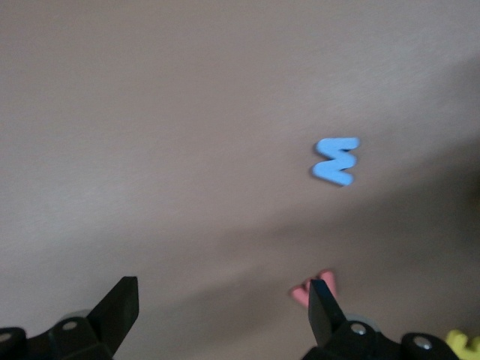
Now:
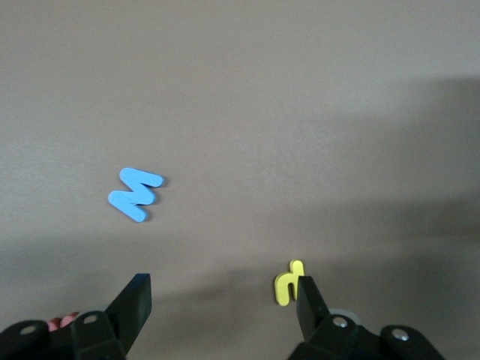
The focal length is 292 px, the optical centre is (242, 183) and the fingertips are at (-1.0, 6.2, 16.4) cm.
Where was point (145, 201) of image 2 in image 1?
[348, 164]
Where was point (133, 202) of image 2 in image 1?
[338, 169]
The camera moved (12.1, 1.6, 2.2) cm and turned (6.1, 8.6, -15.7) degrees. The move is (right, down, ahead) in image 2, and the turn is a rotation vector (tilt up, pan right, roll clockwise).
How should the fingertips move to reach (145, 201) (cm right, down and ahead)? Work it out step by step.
Match in image 1: (348, 164)
Lens distortion: small
With the camera's turn undone = (348, 164) rotated by (-6.1, -8.6, 15.7) degrees = (298, 217)
Shift in x = 298 - 145 = 153 px
Pixels from centre = 298 - 242 = 56 px
Depth = (focal length * move right - pixels from centre * move ahead) / shift = (292 * 12.1 - 56 * 2.2) / 153 = (3533.2 - 123.2) / 153 = 3410 / 153 = 22.3 cm
Right of the camera = (x - centre x) * depth / focal length = (145 - 242) * 22.3 / 292 = -7.4 cm
Down from the camera = (y - centre y) * depth / focal length = (201 - 183) * 22.3 / 292 = 1.4 cm
From the fingertips = (right, down, depth) - fingertips = (-7.4, 1.4, 22.3) - (-1.0, 6.2, 16.4) = (-6.4, -4.8, 5.9) cm
Between the fingers? no
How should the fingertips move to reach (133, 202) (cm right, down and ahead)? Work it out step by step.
Match in image 1: (338, 169)
Lens distortion: small
With the camera's turn undone = (338, 169) rotated by (-6.1, -8.6, 15.7) degrees = (288, 220)
Shift in x = 288 - 133 = 155 px
Pixels from centre = 288 - 242 = 46 px
Depth = (focal length * move right - pixels from centre * move ahead) / shift = (292 * 12.1 - 46 * 2.2) / 155 = (3533.2 - 101.2) / 155 = 3432 / 155 = 22.1 cm
Right of the camera = (x - centre x) * depth / focal length = (133 - 242) * 22.1 / 292 = -8.2 cm
Down from the camera = (y - centre y) * depth / focal length = (202 - 183) * 22.1 / 292 = 1.4 cm
From the fingertips = (right, down, depth) - fingertips = (-8.2, 1.4, 22.1) - (-1.0, 6.2, 16.4) = (-7.2, -4.8, 5.7) cm
Between the fingers? no
